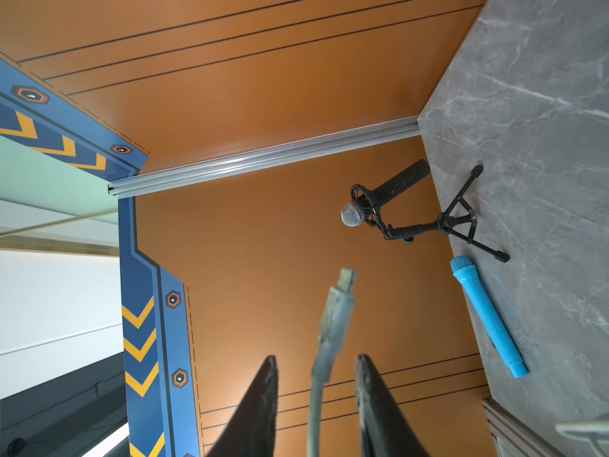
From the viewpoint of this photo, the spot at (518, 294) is 45.0 centimetres away.
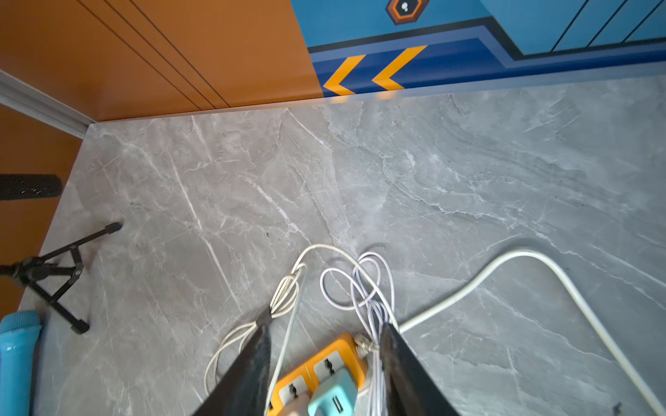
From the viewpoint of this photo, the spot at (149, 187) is 45.6 centimetres away.
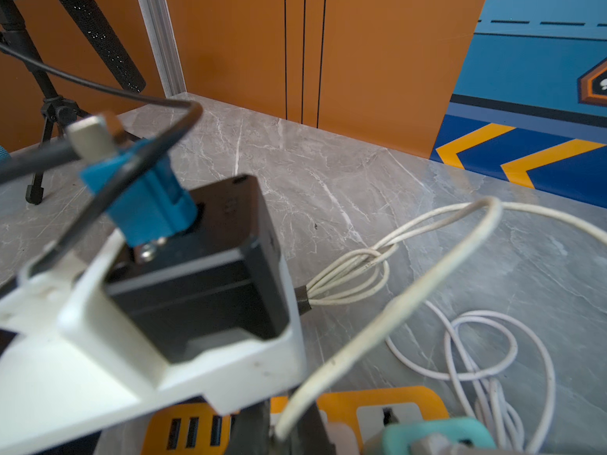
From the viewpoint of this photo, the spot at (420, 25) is 35.6 centimetres away.
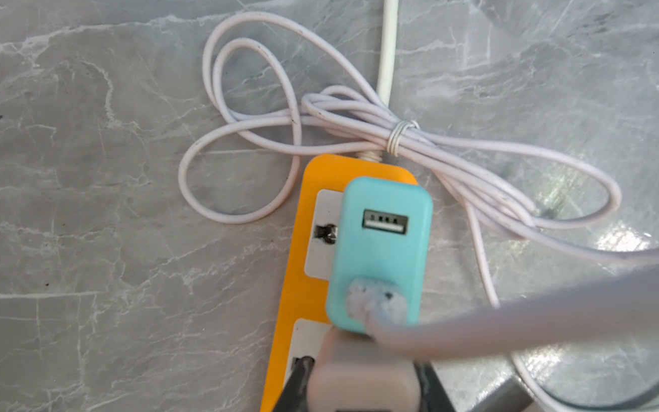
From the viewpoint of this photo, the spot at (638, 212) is 14.9 centimetres away.
